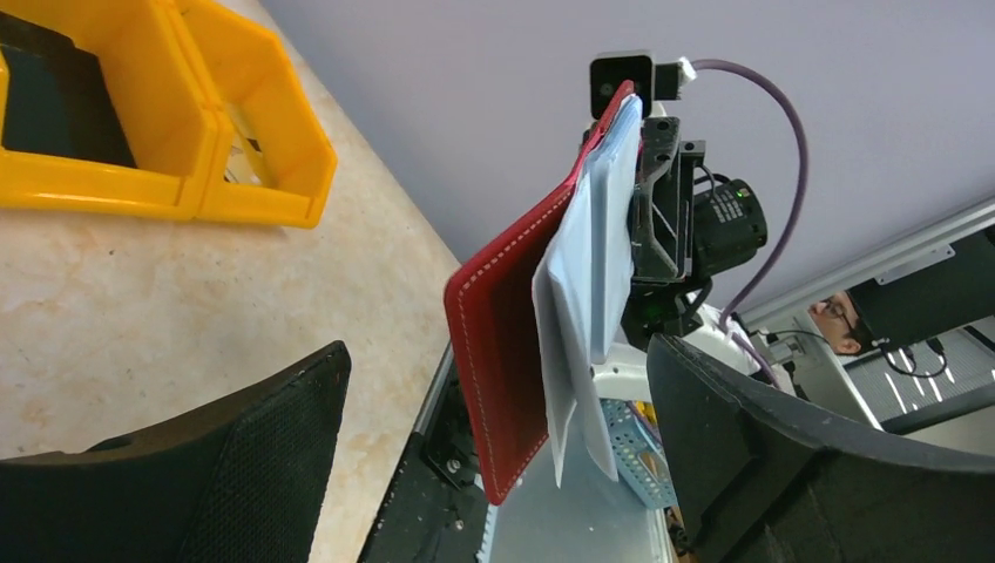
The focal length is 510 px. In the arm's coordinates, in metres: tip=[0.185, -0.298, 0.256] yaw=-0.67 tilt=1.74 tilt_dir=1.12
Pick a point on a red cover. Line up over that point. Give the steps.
Red cover: pixel (488, 287)
Going straight down, the gripper lands at: (505, 347)
Offset right in the picture ≈ -0.021 m
Offset up in the picture ≈ -0.004 m
Picture right, in the arm's axes = (cos(yaw), sin(yaw)) = (cos(-0.67), sin(-0.67)) = (0.784, -0.621)
Picture up, in the arm's axes = (-sin(yaw), cos(yaw)) = (0.621, 0.784)
Move = offset right · picture right + offset up · picture up = -0.021 · (0.784, -0.621) + (-0.004) · (0.621, 0.784) = (-0.019, 0.010) m
New position = tip + move = (0.185, -0.298) + (-0.019, 0.010) = (0.166, -0.288) m
Length of the move = √((-0.019)² + 0.010²) = 0.021 m
Lined up to begin with (within 0.02 m)? 0.021 ≥ 0.02, so no
